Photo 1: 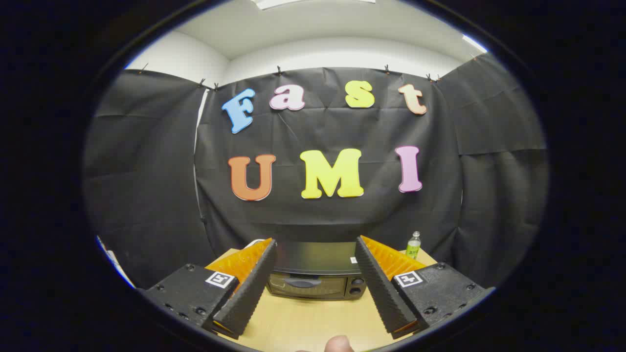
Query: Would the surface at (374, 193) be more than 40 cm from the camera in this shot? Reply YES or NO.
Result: YES
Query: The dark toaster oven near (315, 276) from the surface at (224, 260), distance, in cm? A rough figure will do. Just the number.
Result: 40
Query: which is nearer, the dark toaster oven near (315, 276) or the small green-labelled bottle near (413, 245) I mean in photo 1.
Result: dark toaster oven
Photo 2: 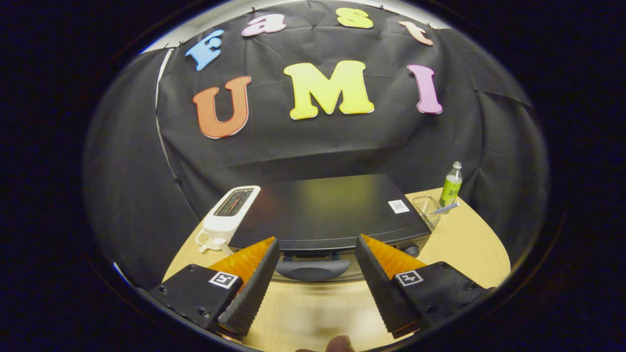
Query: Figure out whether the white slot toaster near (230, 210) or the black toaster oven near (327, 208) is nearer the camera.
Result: black toaster oven
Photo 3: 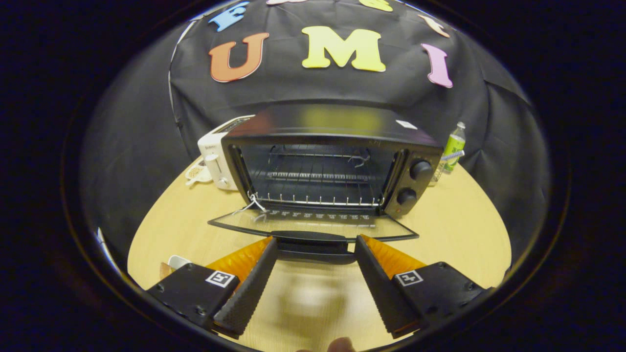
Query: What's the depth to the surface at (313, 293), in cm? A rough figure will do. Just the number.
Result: 18
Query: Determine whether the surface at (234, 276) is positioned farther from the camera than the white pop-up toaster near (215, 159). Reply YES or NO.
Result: NO
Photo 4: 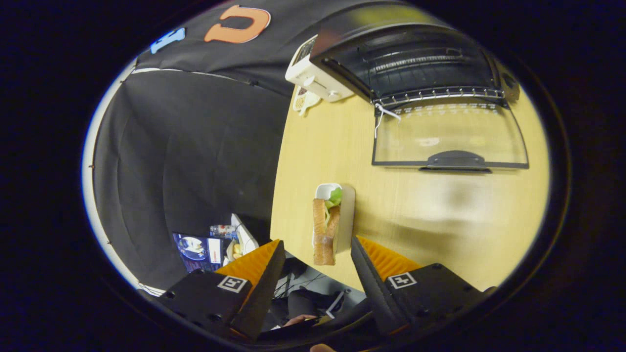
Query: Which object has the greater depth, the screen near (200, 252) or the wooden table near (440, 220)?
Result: screen
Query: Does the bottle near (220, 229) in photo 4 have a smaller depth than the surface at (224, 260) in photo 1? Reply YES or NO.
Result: NO
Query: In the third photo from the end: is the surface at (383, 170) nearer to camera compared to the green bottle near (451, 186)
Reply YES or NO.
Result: NO
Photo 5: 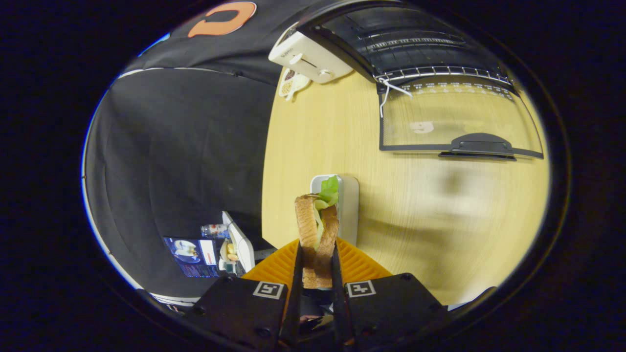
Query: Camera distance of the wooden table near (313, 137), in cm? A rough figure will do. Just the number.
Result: 36
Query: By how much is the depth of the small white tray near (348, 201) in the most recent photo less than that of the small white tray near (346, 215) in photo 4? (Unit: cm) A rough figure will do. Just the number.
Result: 6
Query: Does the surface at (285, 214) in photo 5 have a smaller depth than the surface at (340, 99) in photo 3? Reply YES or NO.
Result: YES
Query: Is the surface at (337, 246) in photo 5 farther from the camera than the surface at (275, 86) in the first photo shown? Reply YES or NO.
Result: NO
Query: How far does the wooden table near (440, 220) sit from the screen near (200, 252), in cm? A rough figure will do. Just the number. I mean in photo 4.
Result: 134
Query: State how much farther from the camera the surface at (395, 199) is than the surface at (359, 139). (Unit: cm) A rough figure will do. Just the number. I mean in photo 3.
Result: 5
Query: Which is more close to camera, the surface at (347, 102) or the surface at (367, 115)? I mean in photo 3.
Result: surface at (367, 115)
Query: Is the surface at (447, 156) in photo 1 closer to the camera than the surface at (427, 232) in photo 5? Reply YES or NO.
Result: NO
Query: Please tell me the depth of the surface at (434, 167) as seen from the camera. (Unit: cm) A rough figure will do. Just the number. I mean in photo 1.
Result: 81
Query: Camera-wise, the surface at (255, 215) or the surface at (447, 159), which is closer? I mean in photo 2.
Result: surface at (255, 215)
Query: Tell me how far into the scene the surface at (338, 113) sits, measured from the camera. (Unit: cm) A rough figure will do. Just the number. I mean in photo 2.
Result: 57
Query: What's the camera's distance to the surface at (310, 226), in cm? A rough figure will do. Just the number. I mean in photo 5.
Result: 13
